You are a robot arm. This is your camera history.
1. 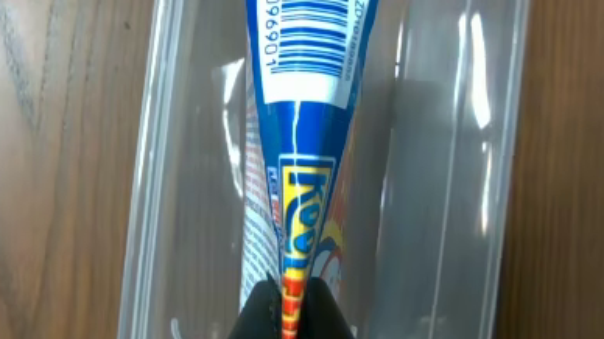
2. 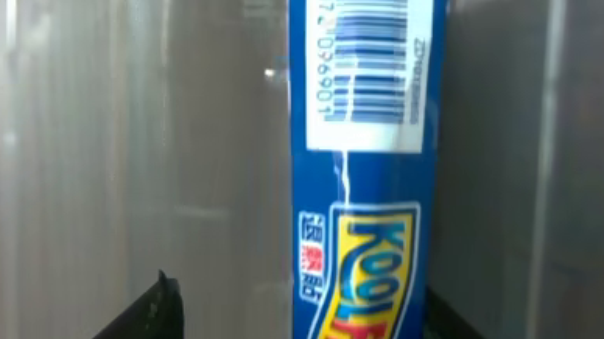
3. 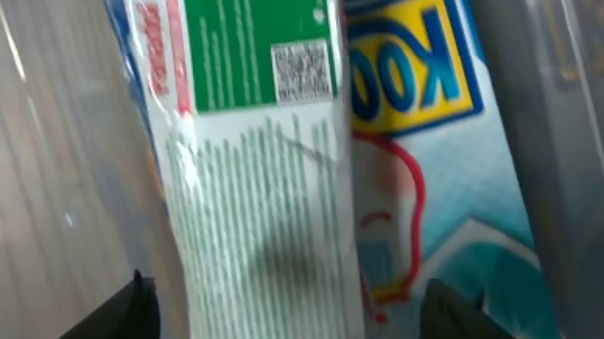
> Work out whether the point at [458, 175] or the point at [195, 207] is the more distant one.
the point at [458, 175]
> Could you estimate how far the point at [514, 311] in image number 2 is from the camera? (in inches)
7.6 inches
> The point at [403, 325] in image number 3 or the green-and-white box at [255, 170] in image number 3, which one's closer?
the green-and-white box at [255, 170] in image number 3
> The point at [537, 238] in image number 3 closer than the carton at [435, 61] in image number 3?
no
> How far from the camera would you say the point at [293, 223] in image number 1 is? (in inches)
3.1 inches
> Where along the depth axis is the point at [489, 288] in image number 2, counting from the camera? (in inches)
7.6 inches
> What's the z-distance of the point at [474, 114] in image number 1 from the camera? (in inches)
11.5 inches
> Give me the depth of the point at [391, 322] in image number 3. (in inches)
6.2 inches
